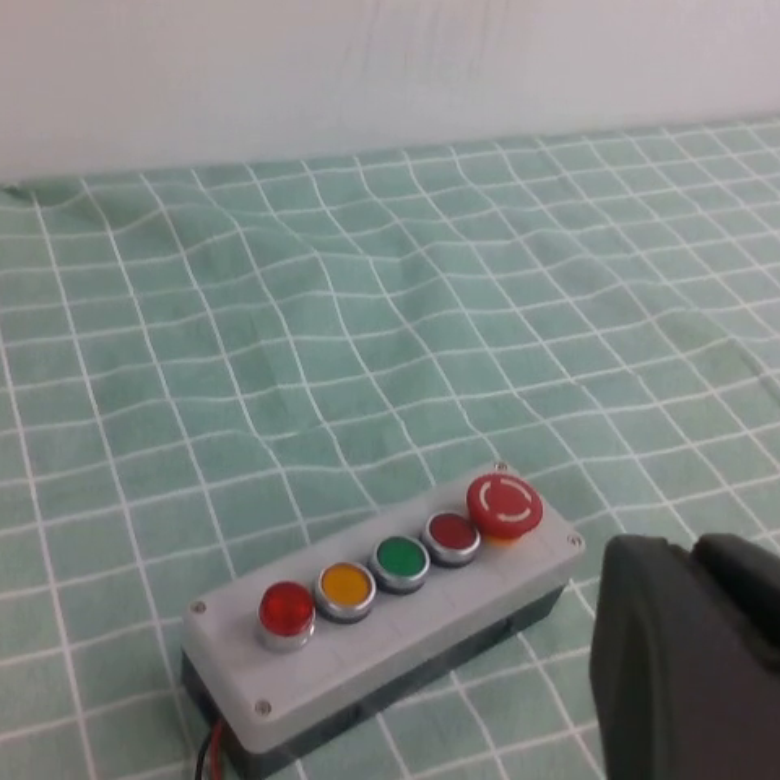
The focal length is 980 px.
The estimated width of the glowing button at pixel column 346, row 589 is 0.03 m.
